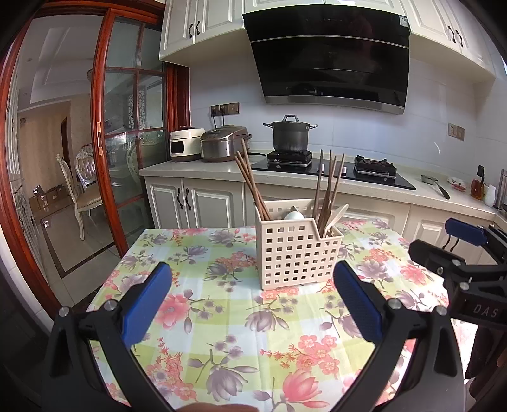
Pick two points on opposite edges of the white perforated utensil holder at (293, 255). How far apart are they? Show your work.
Real size ≈ 16.0 cm
Edge pixels: (297, 199), (301, 283)
Size in the image = sqrt((301 - 297)^2 + (283 - 199)^2) = 84 px
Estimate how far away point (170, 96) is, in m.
1.366
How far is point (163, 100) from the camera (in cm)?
136.0
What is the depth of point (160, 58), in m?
1.014
